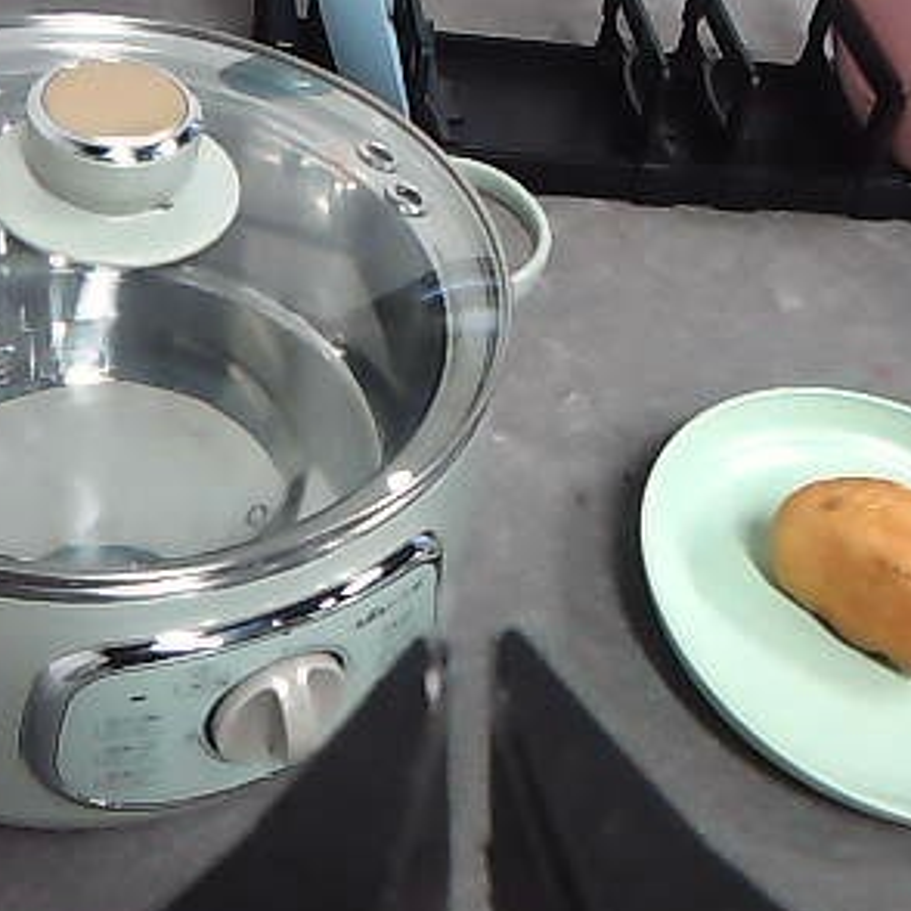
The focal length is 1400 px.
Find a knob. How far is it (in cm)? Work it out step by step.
Pixel: (283, 708)
Edge pixels: (215, 747), (342, 683)
Size in the image = √((342 - 215)² + (747 - 683)²) = 142 px
Real size ≈ 3.7 cm
Distance from the camera = focal length · real size / size in the image = 1400 · 3.7 / 142 = 36.5 cm
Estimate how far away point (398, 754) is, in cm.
10.2
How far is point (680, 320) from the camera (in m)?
0.676
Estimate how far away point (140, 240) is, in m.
0.382
